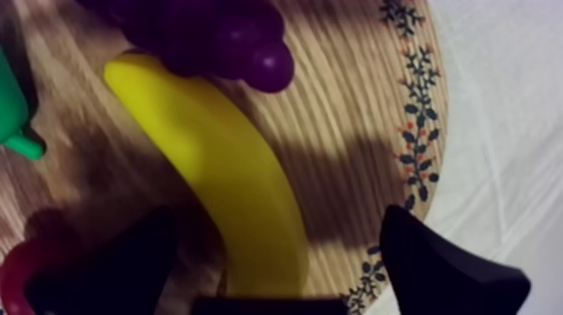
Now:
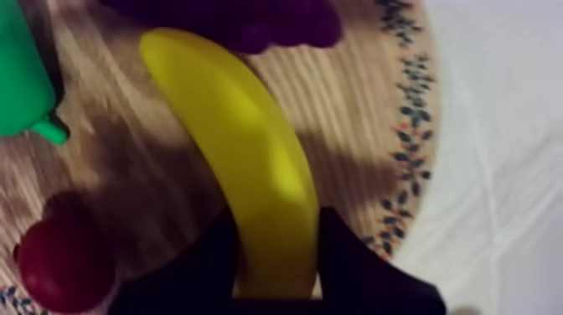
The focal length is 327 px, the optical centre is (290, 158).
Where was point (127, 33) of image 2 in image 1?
[102, 37]
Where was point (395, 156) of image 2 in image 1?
[400, 158]
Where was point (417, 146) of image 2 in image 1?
[423, 146]
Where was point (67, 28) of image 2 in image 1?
[38, 32]
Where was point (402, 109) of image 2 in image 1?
[406, 107]
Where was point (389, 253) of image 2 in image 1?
hidden
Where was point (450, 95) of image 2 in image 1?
[456, 90]
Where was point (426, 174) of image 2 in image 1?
[434, 177]
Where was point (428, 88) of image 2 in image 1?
[433, 83]
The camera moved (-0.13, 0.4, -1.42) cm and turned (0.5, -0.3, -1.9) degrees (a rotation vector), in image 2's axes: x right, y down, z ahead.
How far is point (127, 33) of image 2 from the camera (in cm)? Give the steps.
Match in image 1: (102, 37)
Lens distortion: too large to triangulate
Depth ≈ 12.1 cm
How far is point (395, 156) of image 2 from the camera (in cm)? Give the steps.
Match in image 1: (400, 158)
Lens distortion: small
Without the rotation = (400, 158) rotated by (-0.5, 0.3, 1.9) degrees = (402, 165)
Shift in y = 165 − 156 = 9 px, too small to triangulate
Depth ≈ 16.0 cm
